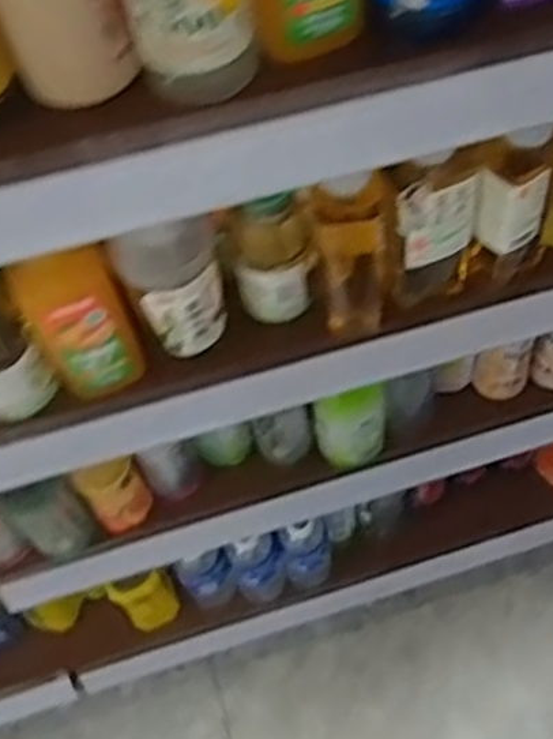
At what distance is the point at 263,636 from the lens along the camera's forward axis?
1411 mm

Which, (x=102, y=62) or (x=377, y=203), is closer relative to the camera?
(x=102, y=62)

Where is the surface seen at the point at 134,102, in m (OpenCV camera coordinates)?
(-0.080, -0.150, 0.514)

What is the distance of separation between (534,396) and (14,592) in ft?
2.081

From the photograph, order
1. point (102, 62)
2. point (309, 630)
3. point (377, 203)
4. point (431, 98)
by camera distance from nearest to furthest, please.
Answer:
1. point (102, 62)
2. point (431, 98)
3. point (377, 203)
4. point (309, 630)

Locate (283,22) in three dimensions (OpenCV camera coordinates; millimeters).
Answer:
(4, -188, 485)

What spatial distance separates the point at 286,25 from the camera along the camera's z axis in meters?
0.487

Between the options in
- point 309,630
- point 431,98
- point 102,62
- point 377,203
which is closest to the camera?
point 102,62

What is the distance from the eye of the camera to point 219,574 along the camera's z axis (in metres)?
1.184

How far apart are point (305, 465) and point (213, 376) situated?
1.061 ft

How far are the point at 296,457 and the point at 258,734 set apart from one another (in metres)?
0.560

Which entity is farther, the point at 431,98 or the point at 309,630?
the point at 309,630

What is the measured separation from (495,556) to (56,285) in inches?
37.12

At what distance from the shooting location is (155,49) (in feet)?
1.563

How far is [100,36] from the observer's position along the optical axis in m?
0.473

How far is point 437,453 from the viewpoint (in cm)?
112.9

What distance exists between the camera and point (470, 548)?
1389mm

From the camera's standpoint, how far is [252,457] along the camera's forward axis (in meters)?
1.058

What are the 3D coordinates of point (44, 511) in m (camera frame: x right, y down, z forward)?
(-0.227, 0.138, 0.941)

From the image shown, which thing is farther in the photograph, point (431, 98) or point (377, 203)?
point (377, 203)

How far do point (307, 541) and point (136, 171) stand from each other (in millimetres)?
704

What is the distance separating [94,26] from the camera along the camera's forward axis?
466 mm

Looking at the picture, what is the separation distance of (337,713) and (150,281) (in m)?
0.938
